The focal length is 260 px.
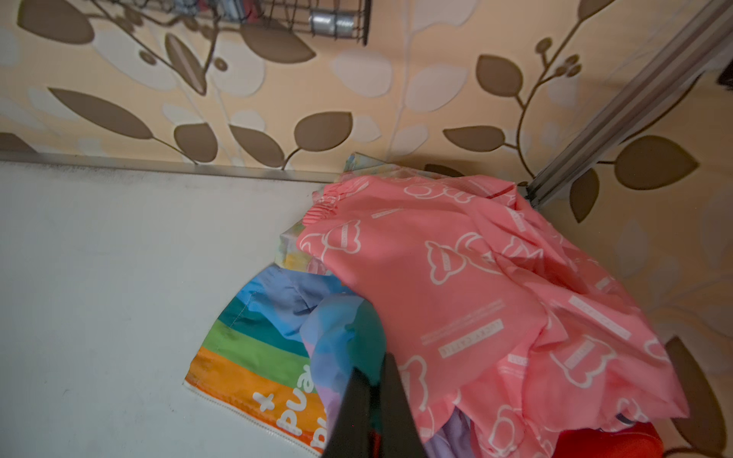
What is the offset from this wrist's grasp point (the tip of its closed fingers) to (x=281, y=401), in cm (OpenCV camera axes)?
(-11.0, 15.5, 22.2)

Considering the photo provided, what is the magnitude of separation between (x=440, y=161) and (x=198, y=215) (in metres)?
0.420

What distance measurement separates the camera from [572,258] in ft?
0.984

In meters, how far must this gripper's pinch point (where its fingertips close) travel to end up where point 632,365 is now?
0.256

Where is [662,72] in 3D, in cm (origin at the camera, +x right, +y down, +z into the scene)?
(35.6, -17.3, 31.4)

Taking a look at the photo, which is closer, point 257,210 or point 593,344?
point 593,344

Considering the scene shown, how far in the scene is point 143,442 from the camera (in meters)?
0.291

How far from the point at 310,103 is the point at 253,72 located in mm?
80

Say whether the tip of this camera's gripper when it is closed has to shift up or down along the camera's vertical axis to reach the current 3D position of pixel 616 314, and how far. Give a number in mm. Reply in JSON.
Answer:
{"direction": "down", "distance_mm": 27}

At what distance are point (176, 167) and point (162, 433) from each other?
0.366 m

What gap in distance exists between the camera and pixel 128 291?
1.159 ft

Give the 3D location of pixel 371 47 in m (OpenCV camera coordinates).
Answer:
(0.000, -0.199, 0.311)

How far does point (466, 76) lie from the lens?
0.339m

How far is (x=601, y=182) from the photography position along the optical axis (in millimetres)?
412

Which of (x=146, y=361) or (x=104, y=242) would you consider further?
(x=104, y=242)

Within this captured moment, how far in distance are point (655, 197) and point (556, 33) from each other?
244 mm

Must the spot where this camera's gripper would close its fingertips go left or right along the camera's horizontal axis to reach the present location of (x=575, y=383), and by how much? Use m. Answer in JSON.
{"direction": "right", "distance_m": 0.167}

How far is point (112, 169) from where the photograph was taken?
1.411 feet

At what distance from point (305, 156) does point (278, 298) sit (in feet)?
0.759

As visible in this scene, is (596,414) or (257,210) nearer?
(596,414)

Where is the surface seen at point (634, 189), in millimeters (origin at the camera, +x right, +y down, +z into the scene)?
(374, -45, 366)

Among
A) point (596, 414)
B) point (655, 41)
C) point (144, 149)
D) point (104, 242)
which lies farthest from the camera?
point (144, 149)

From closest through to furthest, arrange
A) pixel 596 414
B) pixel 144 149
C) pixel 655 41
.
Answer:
pixel 596 414 < pixel 655 41 < pixel 144 149

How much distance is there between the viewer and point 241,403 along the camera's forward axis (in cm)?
31.3

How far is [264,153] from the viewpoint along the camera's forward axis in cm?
45.3

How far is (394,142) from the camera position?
439 millimetres

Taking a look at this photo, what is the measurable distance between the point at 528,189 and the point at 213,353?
606mm
